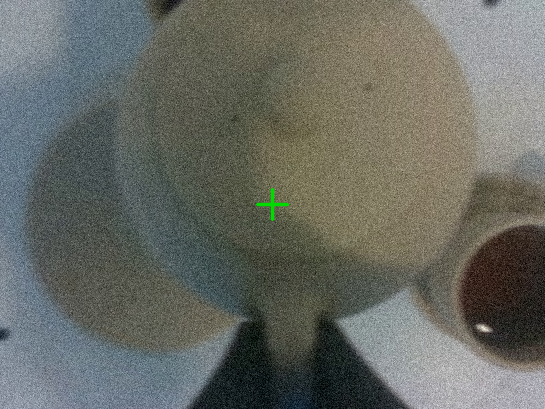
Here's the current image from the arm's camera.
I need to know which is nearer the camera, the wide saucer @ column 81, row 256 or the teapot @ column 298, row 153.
The teapot
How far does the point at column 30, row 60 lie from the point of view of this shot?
22.6 centimetres
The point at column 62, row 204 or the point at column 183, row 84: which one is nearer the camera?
The point at column 183, row 84
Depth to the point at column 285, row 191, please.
10.4 centimetres
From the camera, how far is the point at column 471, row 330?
20.8 centimetres
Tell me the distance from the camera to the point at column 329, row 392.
9.3 centimetres
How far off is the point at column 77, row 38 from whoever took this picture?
22.4 centimetres
